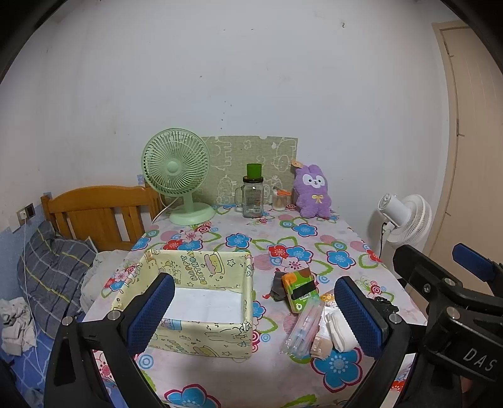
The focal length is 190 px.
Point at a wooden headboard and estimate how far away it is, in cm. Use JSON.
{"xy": [97, 213], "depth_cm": 74.3}
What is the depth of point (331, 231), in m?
0.602
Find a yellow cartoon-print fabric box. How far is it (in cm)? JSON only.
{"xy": [201, 301], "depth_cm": 33.0}
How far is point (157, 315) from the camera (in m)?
0.081
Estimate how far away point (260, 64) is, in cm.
57.3
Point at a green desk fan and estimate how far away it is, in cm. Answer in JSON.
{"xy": [178, 176], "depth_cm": 52.7}
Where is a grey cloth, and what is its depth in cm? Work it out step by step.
Position in the image: (277, 285)
Edge pixels: (278, 270), (278, 301)
Size in the image = 301 - 270 = 31 px
True size ≈ 6.0 cm
Depth = focal length * true size / size in the image = 190 * 6.0 / 31 = 36.8 cm
